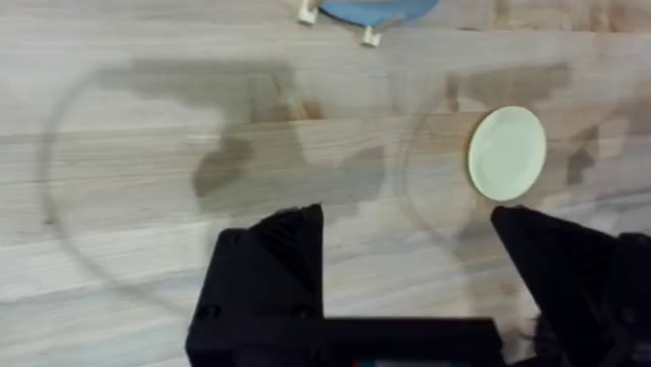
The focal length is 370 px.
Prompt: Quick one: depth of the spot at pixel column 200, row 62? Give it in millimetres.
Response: roughly 337 mm

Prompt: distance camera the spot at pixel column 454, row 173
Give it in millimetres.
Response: roughly 444 mm

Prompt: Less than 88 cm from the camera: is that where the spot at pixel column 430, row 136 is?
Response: yep

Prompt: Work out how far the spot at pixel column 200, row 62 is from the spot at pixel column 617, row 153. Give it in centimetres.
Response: roughly 55.8 cm

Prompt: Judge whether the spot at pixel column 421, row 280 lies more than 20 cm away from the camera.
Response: yep

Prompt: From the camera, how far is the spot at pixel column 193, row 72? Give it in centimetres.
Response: roughly 33.7 cm

